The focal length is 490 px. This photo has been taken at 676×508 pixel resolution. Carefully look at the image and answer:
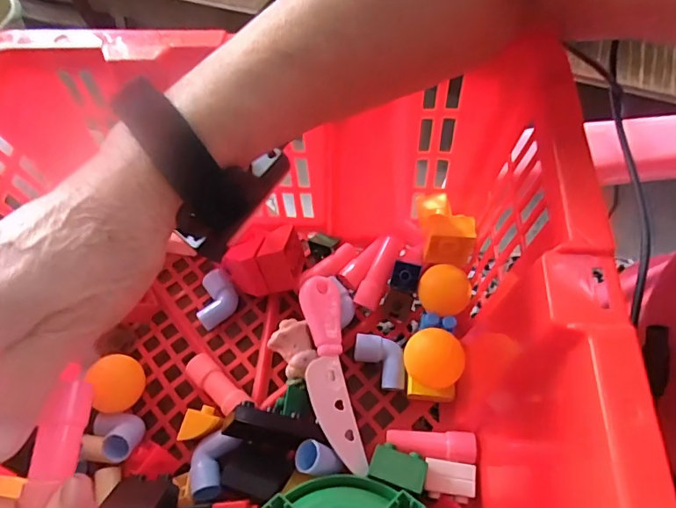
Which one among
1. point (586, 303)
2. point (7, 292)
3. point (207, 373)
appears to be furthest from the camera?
point (207, 373)

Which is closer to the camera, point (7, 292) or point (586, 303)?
point (7, 292)

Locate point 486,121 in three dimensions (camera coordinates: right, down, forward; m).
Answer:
(0.093, -0.083, 0.308)

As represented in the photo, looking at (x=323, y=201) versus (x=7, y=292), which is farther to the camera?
(x=323, y=201)

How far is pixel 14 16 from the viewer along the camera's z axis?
3.441 feet

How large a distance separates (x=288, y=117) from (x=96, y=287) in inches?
4.21

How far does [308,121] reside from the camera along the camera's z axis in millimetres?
231

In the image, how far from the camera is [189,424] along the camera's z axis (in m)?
0.314

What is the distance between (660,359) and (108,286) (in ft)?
0.801

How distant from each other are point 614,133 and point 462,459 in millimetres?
297

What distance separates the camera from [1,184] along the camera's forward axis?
30.2 centimetres

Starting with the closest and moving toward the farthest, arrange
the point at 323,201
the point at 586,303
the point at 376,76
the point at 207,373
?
1. the point at 586,303
2. the point at 376,76
3. the point at 207,373
4. the point at 323,201

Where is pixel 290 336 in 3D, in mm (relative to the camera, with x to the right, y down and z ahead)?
(-32, 55, 331)

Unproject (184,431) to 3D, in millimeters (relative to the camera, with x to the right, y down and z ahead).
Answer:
(-97, 113, 313)

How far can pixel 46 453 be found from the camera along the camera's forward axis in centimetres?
19.0

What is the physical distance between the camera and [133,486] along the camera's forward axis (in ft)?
0.915

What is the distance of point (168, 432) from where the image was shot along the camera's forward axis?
331 mm

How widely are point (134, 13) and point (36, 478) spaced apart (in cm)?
107.6

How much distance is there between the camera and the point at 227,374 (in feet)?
1.134

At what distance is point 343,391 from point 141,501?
0.425 ft

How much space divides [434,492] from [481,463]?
34 mm

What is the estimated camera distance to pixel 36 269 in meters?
0.174

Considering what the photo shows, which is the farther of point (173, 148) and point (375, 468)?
point (375, 468)
